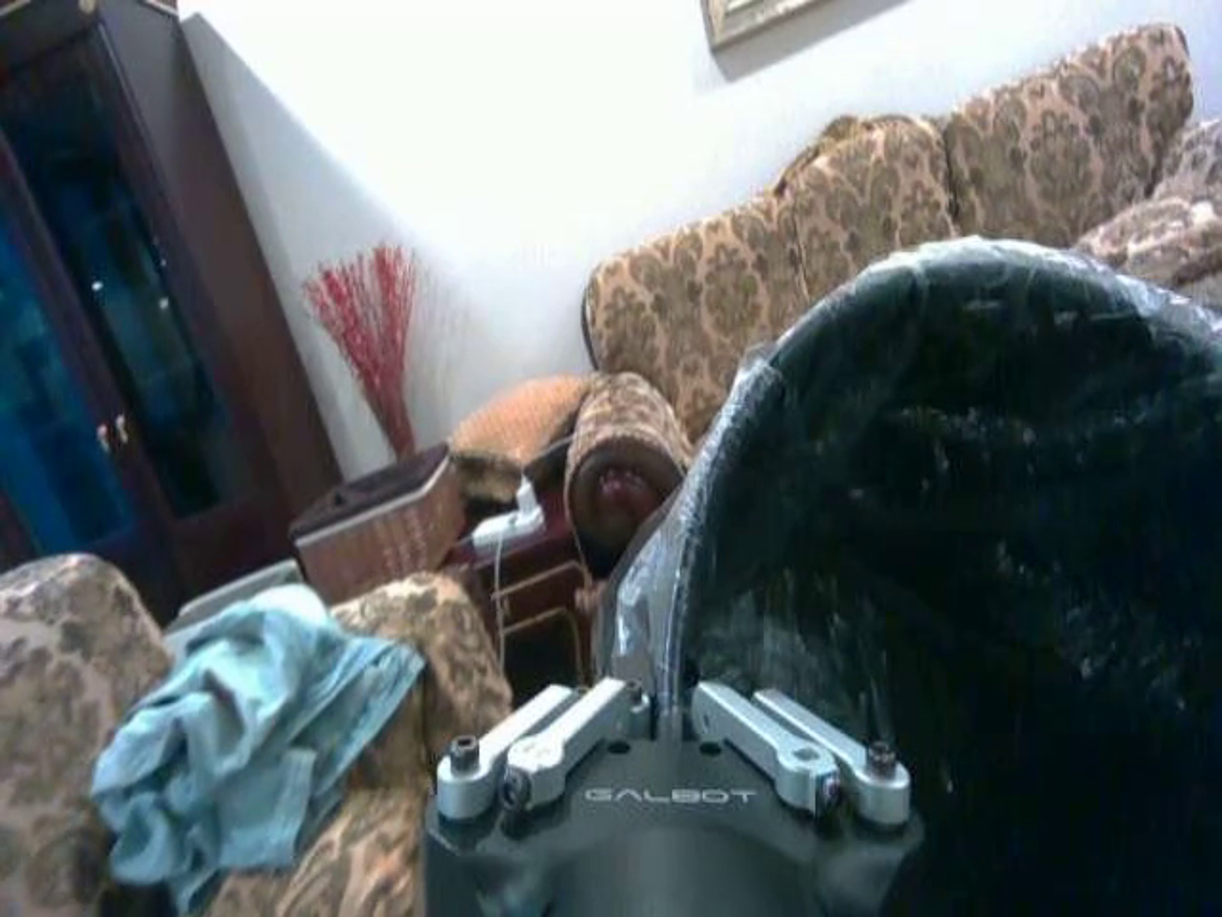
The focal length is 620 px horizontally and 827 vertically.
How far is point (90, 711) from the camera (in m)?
1.045
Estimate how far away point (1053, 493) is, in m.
0.278
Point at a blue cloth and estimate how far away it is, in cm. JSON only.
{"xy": [218, 774], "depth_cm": 93.9}
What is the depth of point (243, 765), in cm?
93.5
